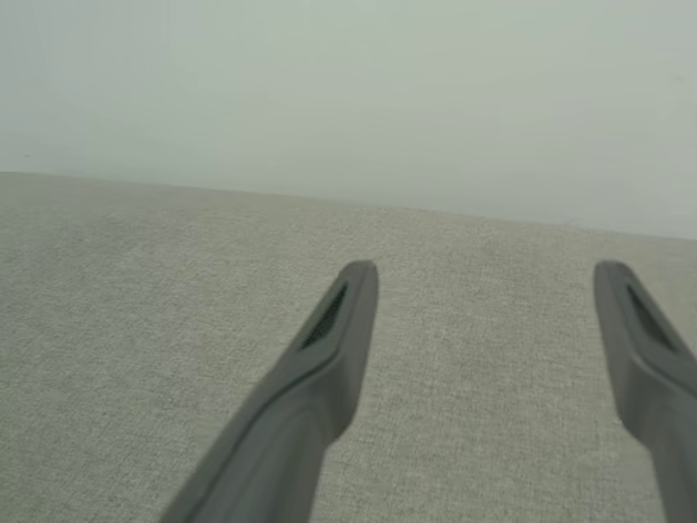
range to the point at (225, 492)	2.8in.
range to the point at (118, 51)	28.7in.
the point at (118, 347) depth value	14.1in.
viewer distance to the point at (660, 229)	23.0in.
